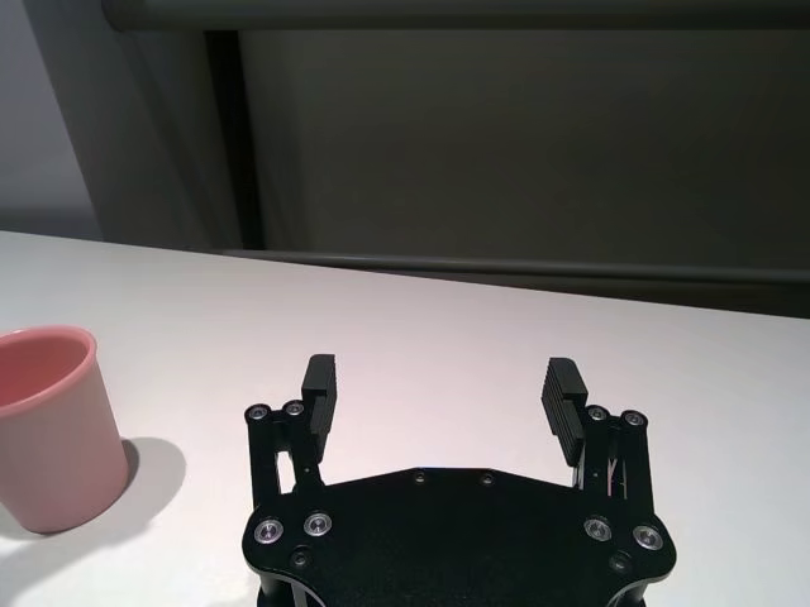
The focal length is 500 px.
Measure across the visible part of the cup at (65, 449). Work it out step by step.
Physical size ≈ 9.9 cm
Edge pixels: (65, 326), (65, 530)
Size in the image = 530 − 326 = 204 px
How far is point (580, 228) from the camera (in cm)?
91.1
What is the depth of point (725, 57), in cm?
74.6
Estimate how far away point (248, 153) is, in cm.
94.3
